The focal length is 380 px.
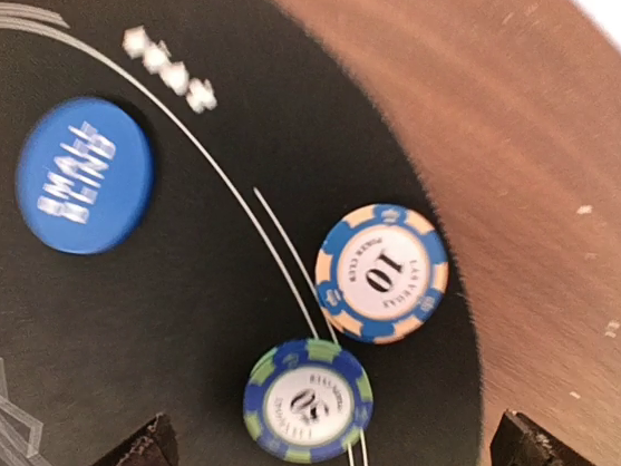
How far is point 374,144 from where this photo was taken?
0.380 ft

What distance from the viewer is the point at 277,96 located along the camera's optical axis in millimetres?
113

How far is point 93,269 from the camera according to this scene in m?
0.106

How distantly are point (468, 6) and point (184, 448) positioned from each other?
0.195 m

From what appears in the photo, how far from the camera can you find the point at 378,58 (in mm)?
119

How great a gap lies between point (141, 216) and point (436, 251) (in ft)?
0.298

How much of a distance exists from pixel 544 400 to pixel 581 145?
110mm

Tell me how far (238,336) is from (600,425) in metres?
0.178

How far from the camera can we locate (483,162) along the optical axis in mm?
123

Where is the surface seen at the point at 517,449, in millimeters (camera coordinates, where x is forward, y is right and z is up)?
(75, 52, -55)

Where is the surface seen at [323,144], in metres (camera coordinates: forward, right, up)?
(0.114, 0.004, 0.027)

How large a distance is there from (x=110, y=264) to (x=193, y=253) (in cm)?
2.8

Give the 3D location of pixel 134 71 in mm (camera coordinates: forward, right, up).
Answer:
(108, -58, 53)

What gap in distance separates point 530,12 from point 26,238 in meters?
0.217

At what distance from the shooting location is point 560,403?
0.420 feet

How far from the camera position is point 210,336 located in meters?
0.110

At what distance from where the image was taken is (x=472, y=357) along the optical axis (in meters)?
0.119

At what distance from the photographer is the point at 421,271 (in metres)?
0.110
